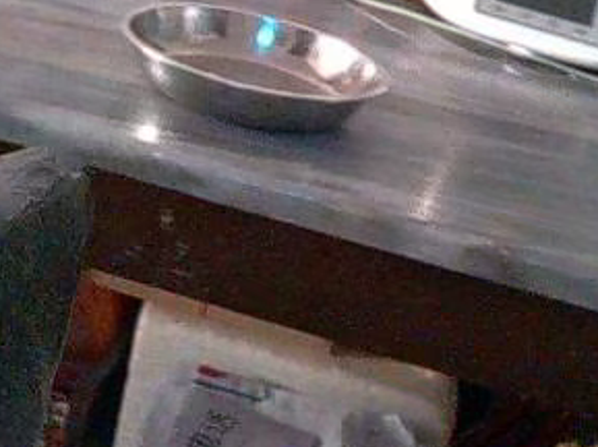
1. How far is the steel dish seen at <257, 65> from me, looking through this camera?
20.0 inches
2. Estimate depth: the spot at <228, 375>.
37.8 inches
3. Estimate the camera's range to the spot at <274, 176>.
15.8 inches
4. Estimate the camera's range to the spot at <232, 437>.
34.9 inches
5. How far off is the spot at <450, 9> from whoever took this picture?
28.9 inches
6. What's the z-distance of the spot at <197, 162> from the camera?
15.6 inches
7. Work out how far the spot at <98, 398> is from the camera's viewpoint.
42.3 inches
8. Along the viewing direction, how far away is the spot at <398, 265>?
15.8 inches
